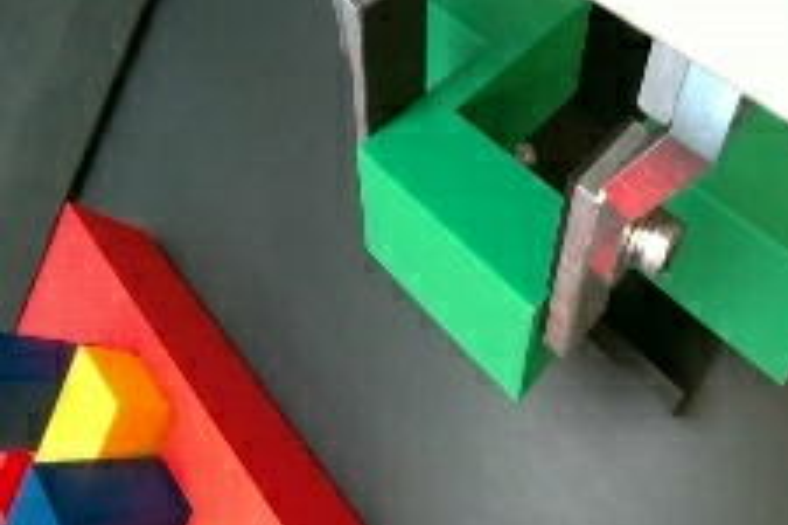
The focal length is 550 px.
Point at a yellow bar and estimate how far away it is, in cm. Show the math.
Position in the image: (110, 407)
Edges: (59, 399), (162, 433)
Apparent size = √((162 - 59)² + (433 - 399)²) = 108 px
Real size ≈ 4.7 cm
Depth = focal length · real size / apparent size = 550 · 4.7 / 108 = 23.9 cm
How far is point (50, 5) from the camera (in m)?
0.362
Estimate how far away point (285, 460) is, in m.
0.264
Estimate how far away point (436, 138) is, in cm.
17.2
